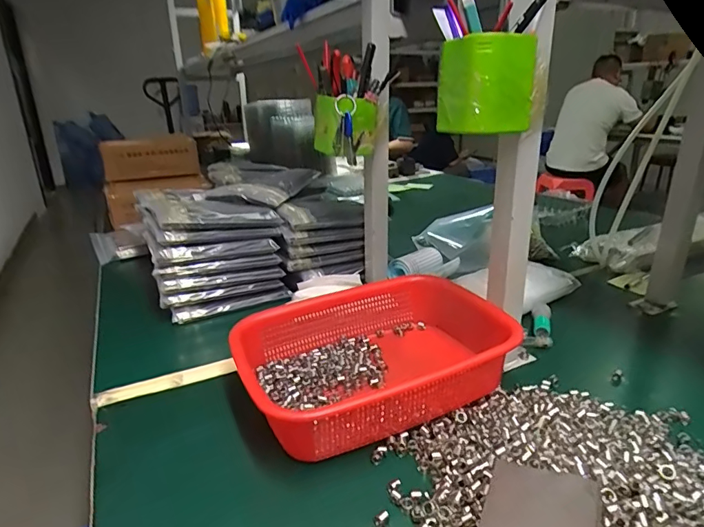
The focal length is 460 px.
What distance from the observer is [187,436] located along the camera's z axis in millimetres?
491

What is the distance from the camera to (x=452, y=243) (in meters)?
0.897

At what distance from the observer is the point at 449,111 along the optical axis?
0.434 metres

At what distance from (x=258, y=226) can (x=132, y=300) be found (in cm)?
45.4

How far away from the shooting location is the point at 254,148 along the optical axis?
102.38 inches

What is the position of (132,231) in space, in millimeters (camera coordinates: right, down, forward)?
(-498, -73, 1045)

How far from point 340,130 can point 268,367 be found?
0.340 metres

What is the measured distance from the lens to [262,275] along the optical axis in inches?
29.76

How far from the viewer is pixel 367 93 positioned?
2.167 feet

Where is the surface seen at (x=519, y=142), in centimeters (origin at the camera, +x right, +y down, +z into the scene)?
(16.7, -12.1, 45.9)

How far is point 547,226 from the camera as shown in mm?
1147

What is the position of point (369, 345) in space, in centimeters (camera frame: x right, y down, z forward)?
(2.2, 10.4, 58.1)

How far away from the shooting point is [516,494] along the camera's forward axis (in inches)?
12.53

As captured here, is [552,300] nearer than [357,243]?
Yes

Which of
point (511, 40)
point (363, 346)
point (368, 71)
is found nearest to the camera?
point (511, 40)

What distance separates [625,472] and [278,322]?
14.66 inches

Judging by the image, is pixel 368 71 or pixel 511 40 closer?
pixel 511 40

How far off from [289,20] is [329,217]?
0.525 m

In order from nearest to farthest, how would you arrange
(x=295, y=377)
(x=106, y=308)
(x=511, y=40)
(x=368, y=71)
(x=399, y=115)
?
(x=511, y=40) < (x=295, y=377) < (x=368, y=71) < (x=106, y=308) < (x=399, y=115)

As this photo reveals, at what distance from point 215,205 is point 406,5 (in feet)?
1.421

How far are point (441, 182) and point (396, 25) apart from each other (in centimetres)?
111.6

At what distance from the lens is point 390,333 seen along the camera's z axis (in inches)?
24.31

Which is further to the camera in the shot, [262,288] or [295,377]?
[262,288]
